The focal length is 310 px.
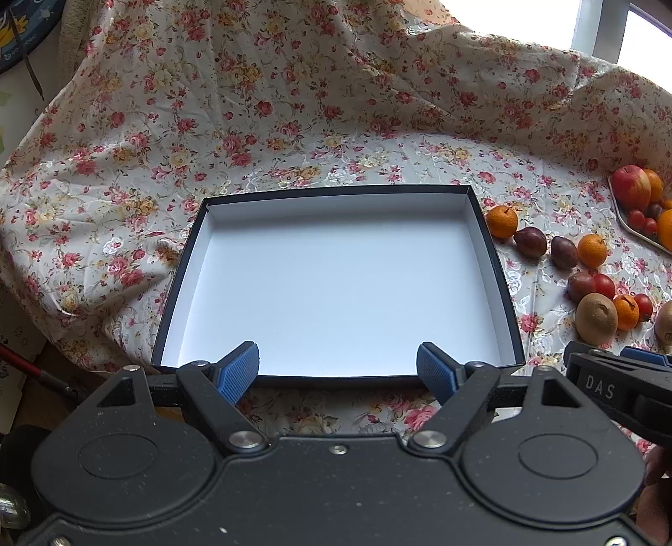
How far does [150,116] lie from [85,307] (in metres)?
0.28

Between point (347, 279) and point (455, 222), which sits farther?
point (455, 222)

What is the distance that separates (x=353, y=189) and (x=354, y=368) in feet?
0.64

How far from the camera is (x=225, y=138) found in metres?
0.43

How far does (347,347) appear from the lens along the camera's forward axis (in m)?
0.28

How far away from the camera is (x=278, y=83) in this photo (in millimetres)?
423

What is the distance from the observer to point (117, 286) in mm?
315

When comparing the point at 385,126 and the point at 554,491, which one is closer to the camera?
the point at 554,491

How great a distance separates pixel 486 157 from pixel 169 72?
20.00 inches

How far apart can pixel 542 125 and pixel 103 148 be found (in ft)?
2.25

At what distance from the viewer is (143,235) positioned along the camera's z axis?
372mm

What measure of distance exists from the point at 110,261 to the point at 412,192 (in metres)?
0.39

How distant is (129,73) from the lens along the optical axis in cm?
30.0

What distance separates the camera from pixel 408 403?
0.790ft

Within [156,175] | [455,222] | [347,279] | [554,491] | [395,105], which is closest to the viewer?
[554,491]

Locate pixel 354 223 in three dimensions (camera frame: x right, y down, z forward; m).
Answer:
(0.018, -0.059, 0.364)

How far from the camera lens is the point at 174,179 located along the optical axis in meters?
0.41

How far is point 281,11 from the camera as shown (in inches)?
13.94

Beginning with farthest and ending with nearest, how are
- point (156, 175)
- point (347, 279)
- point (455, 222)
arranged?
point (156, 175) → point (455, 222) → point (347, 279)

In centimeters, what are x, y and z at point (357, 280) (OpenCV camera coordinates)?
(1.8, 0.7, 32.2)

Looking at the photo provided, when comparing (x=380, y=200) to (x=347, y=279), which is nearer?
(x=347, y=279)

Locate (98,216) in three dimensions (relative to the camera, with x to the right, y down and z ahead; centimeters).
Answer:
(-33.1, -7.9, 33.3)

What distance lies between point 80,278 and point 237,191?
258 millimetres
